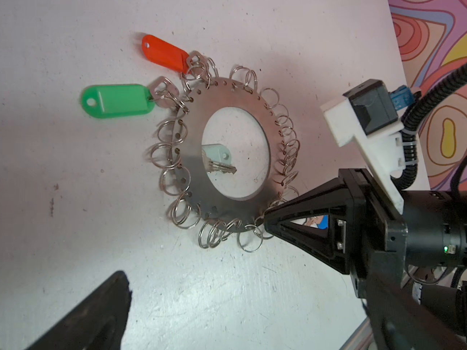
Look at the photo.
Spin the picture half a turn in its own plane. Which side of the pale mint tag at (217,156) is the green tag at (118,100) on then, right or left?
right
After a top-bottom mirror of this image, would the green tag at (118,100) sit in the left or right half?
left
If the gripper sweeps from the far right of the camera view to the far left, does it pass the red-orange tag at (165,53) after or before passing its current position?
after
